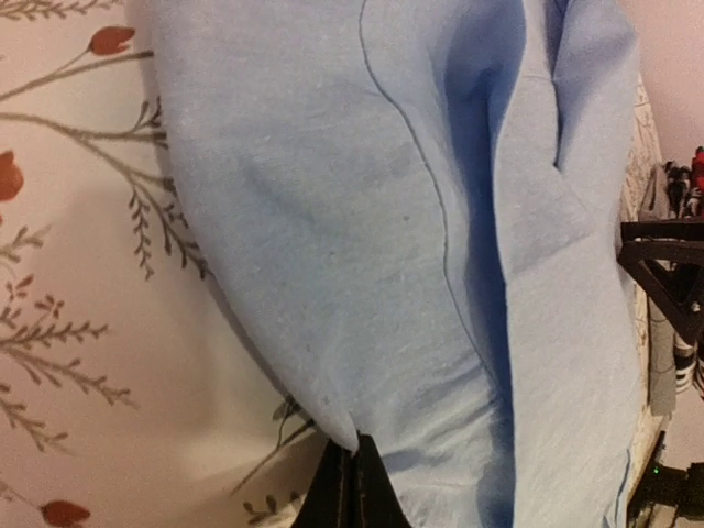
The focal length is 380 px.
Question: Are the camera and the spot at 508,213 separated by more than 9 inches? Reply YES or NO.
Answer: NO

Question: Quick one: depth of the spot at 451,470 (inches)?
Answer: Somewhere near 4.5 inches.

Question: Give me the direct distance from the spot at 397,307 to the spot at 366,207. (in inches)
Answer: About 1.2 inches apart.

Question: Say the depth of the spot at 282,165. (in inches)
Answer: Roughly 3.4 inches from the viewpoint.

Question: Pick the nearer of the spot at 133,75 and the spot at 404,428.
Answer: Closer: the spot at 133,75

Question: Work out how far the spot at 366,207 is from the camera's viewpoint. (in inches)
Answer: Depth: 3.9 inches.

